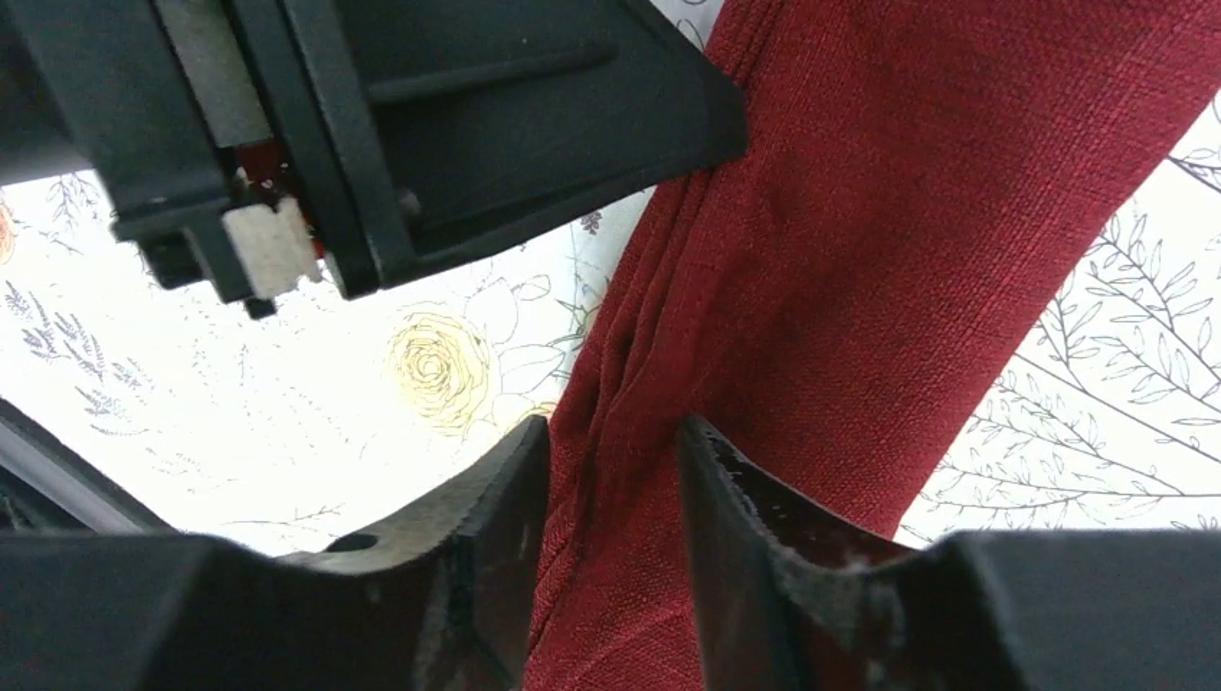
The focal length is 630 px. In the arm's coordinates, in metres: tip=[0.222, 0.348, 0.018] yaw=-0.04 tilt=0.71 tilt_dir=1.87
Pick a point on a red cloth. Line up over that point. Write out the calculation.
Red cloth: pixel (845, 267)
Spot straight below the gripper: (613, 429)
Offset right in the image ≈ 0.050 m
Offset up in the image ≈ 0.039 m
Image right, in the arm's axes = (cos(yaw), sin(yaw)) = (cos(-0.04), sin(-0.04)) = (0.999, -0.040)
Image up, in the arm's axes = (-sin(yaw), cos(yaw)) = (0.040, 0.999)
Move = offset right × image right + offset up × image up = 0.050 × (0.999, -0.040) + 0.039 × (0.040, 0.999) = (0.052, 0.037) m
Goal = tip + move = (0.222, 0.348) + (0.052, 0.037) = (0.274, 0.385) m
Length of the move = √(0.052² + 0.037²) = 0.064 m
Lined up before moving (within 0.02 m)? 0.064 ≥ 0.02, so no
